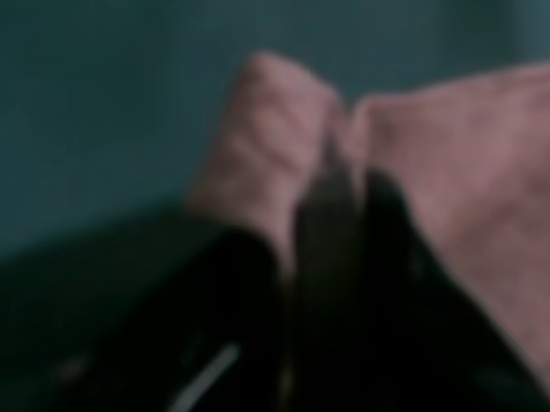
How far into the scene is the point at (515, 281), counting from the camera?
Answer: About 16.8 centimeters from the camera.
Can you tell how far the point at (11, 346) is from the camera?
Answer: It's roughly 15.0 centimeters from the lens.
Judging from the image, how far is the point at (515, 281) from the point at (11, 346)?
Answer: Somewhere around 10.7 centimeters.
